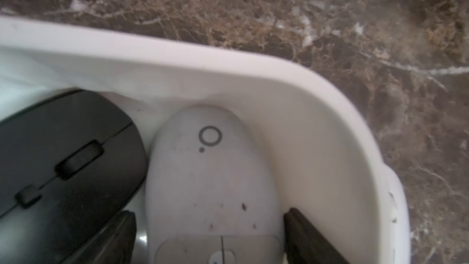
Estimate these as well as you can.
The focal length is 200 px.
In this image, is the white mouse located at x=210, y=176 less than 1.5cm from the tips of the fingers? (yes/no) no
